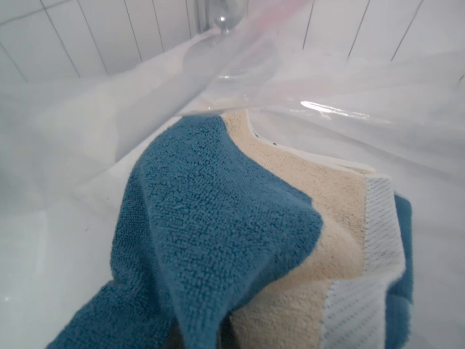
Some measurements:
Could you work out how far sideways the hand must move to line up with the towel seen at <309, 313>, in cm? right: 4.2cm
